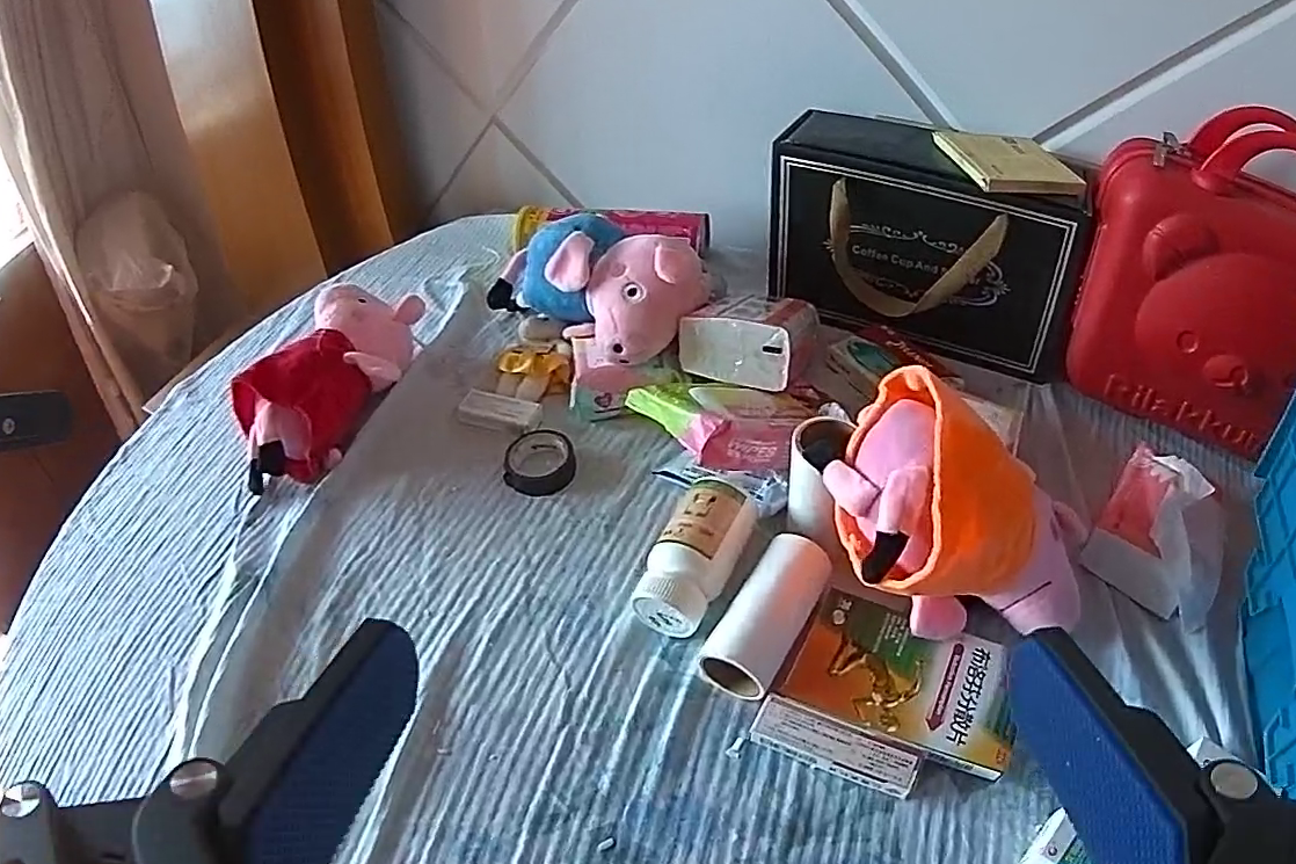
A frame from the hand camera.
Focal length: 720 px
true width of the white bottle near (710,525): 4.9 cm
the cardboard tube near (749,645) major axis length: 10.8 cm
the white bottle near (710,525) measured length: 10.7 cm
